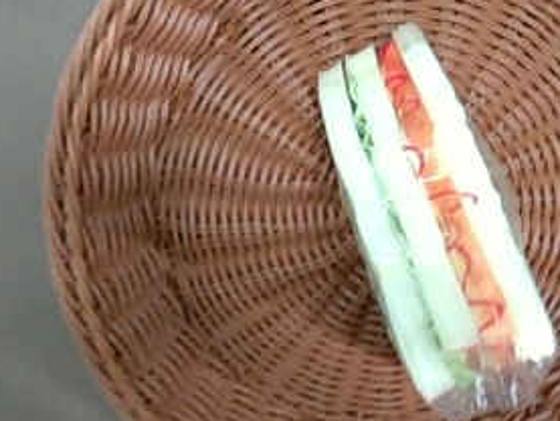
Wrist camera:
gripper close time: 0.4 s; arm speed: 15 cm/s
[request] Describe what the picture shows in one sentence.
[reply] A wrapped sandwich with white bread and green and orange-red filling lies in a brown woven basket on a grey surface.
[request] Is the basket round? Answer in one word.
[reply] Yes
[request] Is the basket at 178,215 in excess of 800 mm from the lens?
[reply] No
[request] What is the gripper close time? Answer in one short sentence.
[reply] The gripper close time is 0.4 s.
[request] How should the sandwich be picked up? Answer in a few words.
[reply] Gently, without squashing the bread.
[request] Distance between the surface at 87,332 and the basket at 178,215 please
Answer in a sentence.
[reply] It comes to 69 mm.
